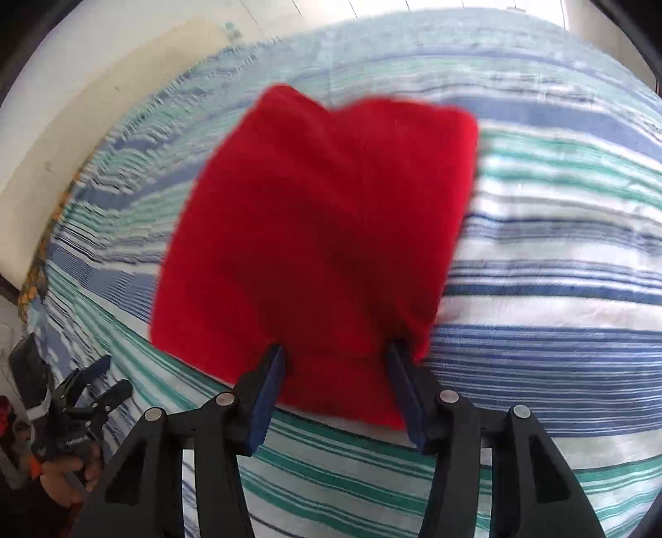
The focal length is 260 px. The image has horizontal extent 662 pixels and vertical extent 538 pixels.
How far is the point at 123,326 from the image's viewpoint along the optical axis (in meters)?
0.21

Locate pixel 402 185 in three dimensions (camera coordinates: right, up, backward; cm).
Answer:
(3.4, 5.1, -11.9)

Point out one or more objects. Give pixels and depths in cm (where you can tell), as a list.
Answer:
- striped bed [559, 257]
- red cloth [323, 232]: 12.2 cm

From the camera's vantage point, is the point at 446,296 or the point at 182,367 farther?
the point at 182,367

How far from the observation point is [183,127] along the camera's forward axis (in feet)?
1.64

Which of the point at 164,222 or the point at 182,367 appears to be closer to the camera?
the point at 182,367

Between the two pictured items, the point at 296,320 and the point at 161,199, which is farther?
the point at 161,199

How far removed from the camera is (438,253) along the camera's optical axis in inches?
4.37

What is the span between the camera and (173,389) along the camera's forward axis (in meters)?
0.14

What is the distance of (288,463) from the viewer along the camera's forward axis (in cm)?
10.1

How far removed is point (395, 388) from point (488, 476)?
0.06 meters

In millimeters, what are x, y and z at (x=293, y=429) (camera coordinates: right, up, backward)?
(-20, -69, -109)

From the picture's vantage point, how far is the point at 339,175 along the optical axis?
0.422 feet

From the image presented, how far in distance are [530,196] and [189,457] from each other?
262 millimetres

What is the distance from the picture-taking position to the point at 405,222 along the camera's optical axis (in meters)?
0.11

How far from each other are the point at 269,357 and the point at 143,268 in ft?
0.82

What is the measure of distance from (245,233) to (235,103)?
47.3cm

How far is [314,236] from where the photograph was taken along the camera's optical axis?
0.12m
